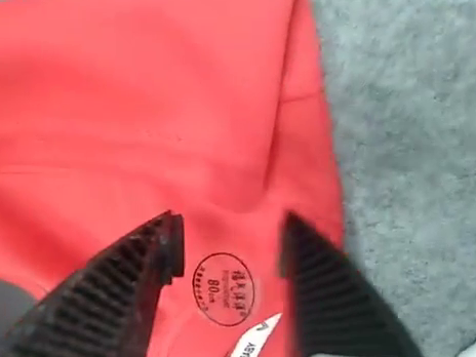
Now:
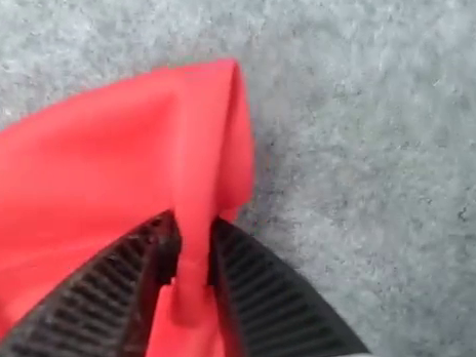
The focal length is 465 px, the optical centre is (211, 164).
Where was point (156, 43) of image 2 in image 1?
out of view
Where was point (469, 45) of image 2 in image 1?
out of view
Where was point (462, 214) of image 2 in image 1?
out of view
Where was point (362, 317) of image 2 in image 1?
[437, 201]
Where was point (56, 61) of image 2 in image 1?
out of view
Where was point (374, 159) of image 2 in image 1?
out of view
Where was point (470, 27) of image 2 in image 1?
out of view
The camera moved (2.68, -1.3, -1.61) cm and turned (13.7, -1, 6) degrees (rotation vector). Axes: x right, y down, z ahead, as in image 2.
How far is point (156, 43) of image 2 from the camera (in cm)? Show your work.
In image 1: out of view, so can't triangulate
Estimated depth ≈ 13.8 cm
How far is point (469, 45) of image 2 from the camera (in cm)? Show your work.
In image 1: out of view, so can't triangulate
Estimated depth ≈ 13.7 cm
